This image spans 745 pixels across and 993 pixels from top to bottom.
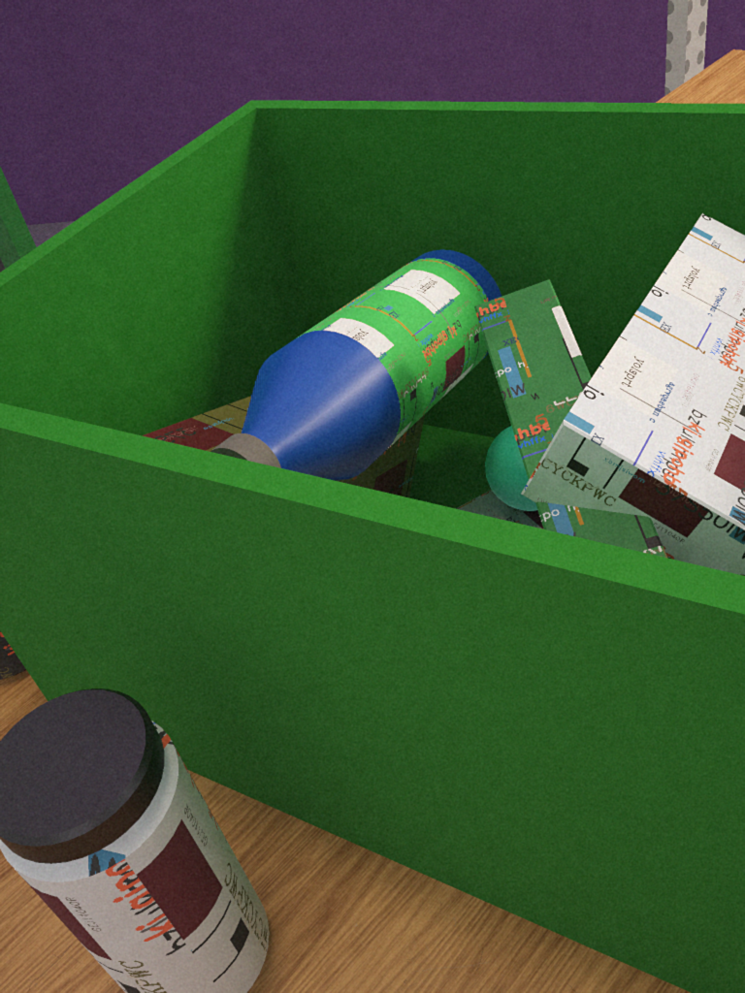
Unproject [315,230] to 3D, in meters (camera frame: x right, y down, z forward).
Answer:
(-0.035, -0.166, 0.572)

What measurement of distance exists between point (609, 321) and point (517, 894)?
30.5cm

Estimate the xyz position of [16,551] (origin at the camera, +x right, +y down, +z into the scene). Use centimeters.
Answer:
(-14.9, 2.3, 38.5)

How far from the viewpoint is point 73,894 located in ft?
0.953

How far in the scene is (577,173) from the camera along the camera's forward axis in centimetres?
46.5

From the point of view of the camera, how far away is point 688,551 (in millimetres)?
297

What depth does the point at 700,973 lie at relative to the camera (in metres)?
0.334

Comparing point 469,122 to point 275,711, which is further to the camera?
point 469,122

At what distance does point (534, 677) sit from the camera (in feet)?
0.860

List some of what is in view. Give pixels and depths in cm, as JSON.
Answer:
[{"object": "bottle", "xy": [367, 370], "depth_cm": 39.5}]

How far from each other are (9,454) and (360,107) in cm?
29.2

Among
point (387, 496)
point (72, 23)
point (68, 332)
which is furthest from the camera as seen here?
point (72, 23)

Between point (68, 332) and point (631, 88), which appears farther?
point (631, 88)

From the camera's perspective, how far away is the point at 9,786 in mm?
291

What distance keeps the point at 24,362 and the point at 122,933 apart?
0.254m

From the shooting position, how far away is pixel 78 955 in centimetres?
40.1

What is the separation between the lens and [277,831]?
429mm

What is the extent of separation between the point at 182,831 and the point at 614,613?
0.170 m
